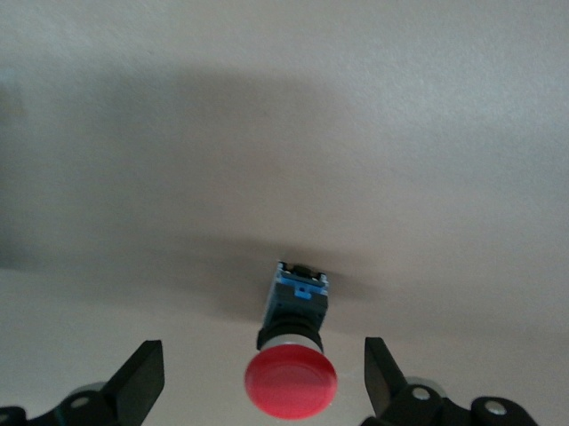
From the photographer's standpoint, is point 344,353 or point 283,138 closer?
point 283,138

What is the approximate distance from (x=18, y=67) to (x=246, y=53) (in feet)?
0.381

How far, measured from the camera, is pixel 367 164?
182 mm

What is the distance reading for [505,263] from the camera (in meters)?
0.198

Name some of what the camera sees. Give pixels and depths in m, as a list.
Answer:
- red button (292, 386): 0.140 m

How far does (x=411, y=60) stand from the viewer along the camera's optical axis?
0.164m

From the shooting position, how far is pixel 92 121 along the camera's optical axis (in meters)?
0.180

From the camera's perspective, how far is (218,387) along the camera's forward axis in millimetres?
240

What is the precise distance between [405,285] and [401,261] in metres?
0.017

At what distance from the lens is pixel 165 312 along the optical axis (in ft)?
0.722

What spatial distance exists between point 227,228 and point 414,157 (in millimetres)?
109

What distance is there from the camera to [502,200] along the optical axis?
185mm

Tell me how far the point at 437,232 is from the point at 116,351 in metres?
0.221

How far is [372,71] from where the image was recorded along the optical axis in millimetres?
166

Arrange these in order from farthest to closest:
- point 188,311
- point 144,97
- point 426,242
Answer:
point 188,311, point 426,242, point 144,97

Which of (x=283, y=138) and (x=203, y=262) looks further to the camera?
(x=203, y=262)

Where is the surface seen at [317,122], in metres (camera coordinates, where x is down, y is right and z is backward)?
(-0.048, 0.016, -0.176)

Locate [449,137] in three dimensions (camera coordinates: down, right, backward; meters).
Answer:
(-0.041, 0.083, -0.175)
